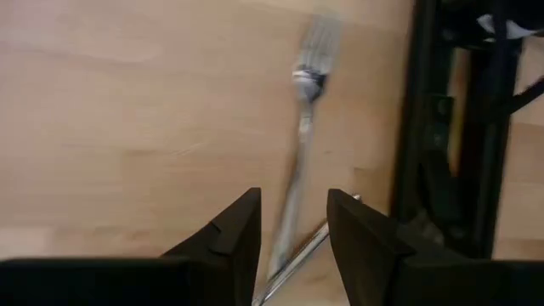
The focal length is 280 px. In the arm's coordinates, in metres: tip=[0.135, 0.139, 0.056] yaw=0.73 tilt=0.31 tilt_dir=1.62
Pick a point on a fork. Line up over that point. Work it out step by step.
Fork: at (303, 144)
Spot straight below the gripper: (265, 169)
Error right in the picture ≈ 0.026 m
Error up in the picture ≈ 0.016 m
Picture right, in the arm's axes = (cos(yaw), sin(yaw)) = (cos(0.73), sin(0.73)) = (0.745, 0.667)
Picture up, in the arm's axes = (-sin(yaw), cos(yaw)) = (-0.667, 0.745)
Move = error right · picture right + error up · picture up = 0.026 · (0.745, 0.667) + 0.016 · (-0.667, 0.745) = (0.009, 0.029) m
New position = tip + move = (0.135, 0.139) + (0.009, 0.029) = (0.144, 0.168) m
Length of the move = √(0.009² + 0.029²) = 0.030 m
Lined up before moving (within 0.02 m)? 0.030 ≥ 0.02, so no
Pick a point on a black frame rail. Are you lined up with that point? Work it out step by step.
Black frame rail: at (433, 127)
Spot straight below the gripper: (265, 169)
Error right in the picture ≈ 0.120 m
Error up in the picture ≈ 0.028 m
Picture right, in the arm's axes = (cos(yaw), sin(yaw)) = (cos(0.73), sin(0.73)) = (0.745, 0.667)
Picture up, in the arm's axes = (-sin(yaw), cos(yaw)) = (-0.667, 0.745)
Move = error right · picture right + error up · picture up = 0.120 · (0.745, 0.667) + 0.028 · (-0.667, 0.745) = (0.071, 0.101) m
New position = tip + move = (0.135, 0.139) + (0.071, 0.101) = (0.206, 0.240) m
Length of the move = √(0.071² + 0.101²) = 0.123 m
Lined up (within 0.02 m)? 0.123 ≥ 0.02, so no
